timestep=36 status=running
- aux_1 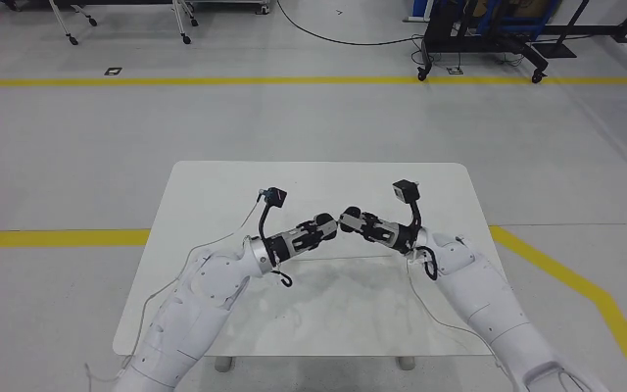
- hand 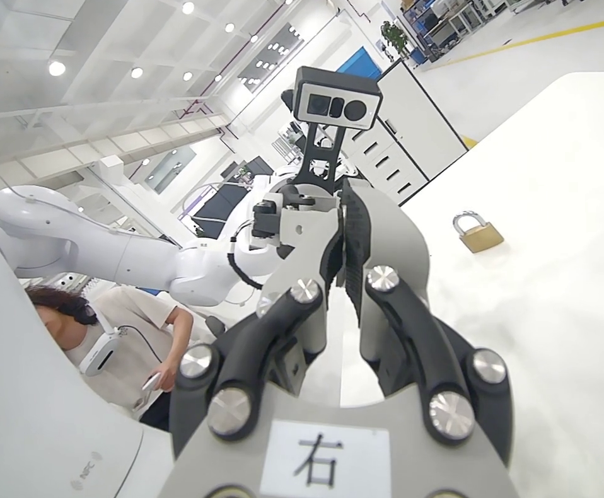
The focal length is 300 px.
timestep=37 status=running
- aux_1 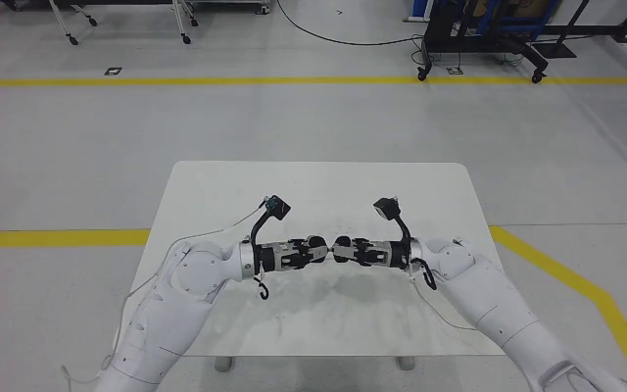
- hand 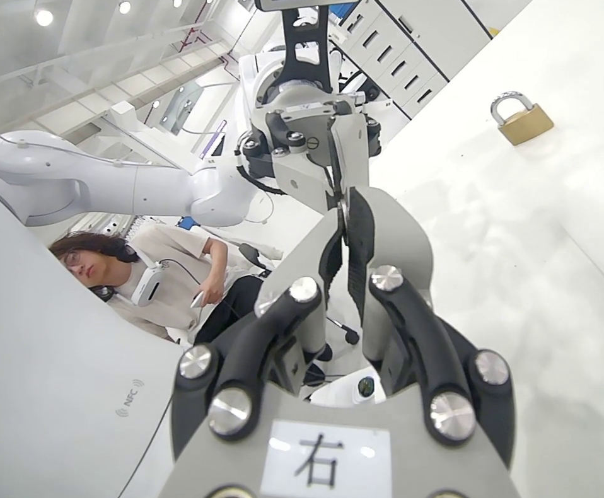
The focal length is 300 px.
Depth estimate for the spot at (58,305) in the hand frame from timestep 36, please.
About 119.9 centimetres
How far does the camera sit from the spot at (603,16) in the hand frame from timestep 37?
About 25.9 centimetres
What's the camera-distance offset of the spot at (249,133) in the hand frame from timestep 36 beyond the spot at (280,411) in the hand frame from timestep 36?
About 673.4 centimetres
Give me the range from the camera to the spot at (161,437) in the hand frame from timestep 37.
About 36.6 centimetres
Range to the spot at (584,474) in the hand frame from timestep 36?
About 17.2 centimetres
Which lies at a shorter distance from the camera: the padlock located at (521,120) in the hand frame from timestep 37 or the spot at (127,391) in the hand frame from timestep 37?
The padlock located at (521,120) in the hand frame from timestep 37
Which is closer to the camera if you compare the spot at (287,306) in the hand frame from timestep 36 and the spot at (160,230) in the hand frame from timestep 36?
The spot at (287,306) in the hand frame from timestep 36
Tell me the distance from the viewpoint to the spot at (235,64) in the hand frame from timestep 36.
About 615.9 centimetres
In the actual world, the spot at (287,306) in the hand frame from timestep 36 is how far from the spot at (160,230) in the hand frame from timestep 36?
About 608.4 centimetres
